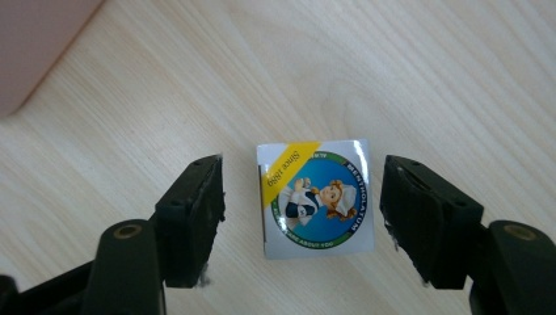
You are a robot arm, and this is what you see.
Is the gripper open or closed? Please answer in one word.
Open

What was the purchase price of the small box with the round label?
Cannot be determined from the photo.

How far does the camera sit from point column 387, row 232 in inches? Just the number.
7.0

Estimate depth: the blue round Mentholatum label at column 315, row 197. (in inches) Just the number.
6.6

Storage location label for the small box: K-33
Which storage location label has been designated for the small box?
The designated storage location label is K-33.

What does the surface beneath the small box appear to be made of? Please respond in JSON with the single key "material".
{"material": "wood"}

